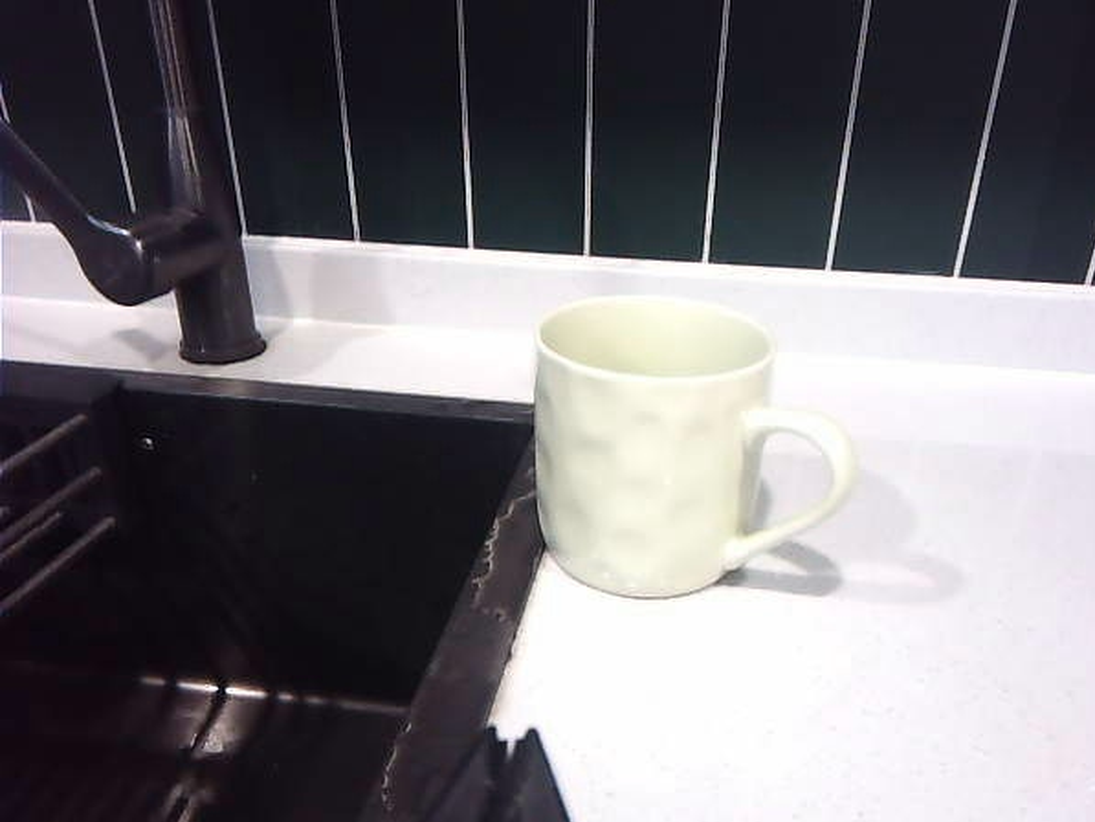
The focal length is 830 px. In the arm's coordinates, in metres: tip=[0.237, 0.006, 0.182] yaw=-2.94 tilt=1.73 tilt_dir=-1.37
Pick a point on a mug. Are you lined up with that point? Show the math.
Mug: at (655, 450)
Spot straight below the gripper: below the image
Offset right in the image ≈ 0.027 m
Offset up in the image ≈ 0.180 m
Image right, in the arm's axes = (cos(yaw), sin(yaw)) = (cos(-2.94), sin(-2.94)) = (-0.980, -0.200)
Image up, in the arm's axes = (-sin(yaw), cos(yaw)) = (0.200, -0.980)
Move = offset right * image right + offset up * image up = 0.027 * (-0.980, -0.200) + 0.180 * (0.200, -0.980) = (0.010, -0.182) m
Goal = tip + move = (0.237, 0.006) + (0.010, -0.182) = (0.247, -0.176) m
Length of the move = sqrt(0.010^2 + (-0.182)^2) = 0.182 m
Lined up (within 0.02 m)? 0.182 >= 0.02, so no
